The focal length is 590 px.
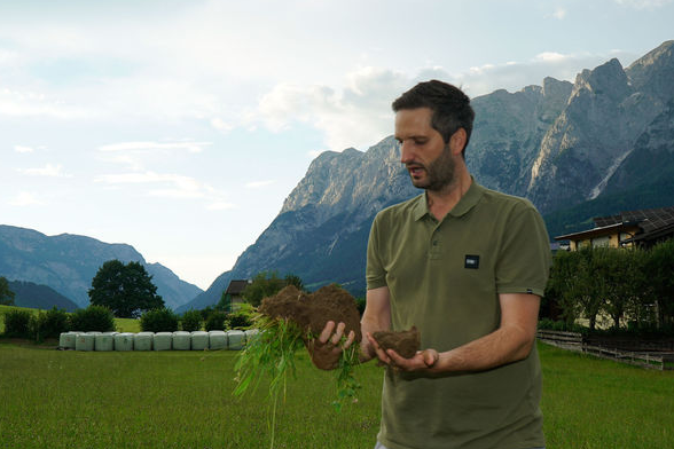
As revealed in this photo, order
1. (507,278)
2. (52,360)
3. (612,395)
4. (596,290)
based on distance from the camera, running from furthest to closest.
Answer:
(596,290) → (52,360) → (612,395) → (507,278)

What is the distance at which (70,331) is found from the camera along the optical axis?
2431 inches

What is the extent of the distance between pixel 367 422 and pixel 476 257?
14311 millimetres

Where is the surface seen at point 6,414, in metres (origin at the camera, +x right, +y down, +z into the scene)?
(-9.34, 5.36, 16.22)

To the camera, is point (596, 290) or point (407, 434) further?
point (596, 290)

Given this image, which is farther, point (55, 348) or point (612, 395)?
point (55, 348)

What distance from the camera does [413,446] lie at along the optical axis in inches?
131

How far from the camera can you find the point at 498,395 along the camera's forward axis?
3239 millimetres

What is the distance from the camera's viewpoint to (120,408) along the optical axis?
1805cm

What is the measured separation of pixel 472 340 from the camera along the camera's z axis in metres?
3.23

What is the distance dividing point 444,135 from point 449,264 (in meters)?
0.74

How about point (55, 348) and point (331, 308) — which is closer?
point (331, 308)

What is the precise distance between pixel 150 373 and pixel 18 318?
123 ft

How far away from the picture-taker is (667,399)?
75.0ft

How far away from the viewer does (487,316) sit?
328 centimetres

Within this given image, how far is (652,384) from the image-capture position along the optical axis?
27773 mm

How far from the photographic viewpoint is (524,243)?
10.6 ft

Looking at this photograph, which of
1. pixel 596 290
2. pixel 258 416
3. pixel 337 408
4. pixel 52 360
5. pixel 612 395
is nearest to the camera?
pixel 337 408

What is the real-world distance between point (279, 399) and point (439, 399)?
60.8ft

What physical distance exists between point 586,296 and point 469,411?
49.3 metres

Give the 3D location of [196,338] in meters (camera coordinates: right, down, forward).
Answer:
(-13.35, 10.86, 55.61)

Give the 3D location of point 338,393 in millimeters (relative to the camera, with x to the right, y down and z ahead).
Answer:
(11, 1132, 3935)

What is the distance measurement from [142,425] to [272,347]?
12.2 metres
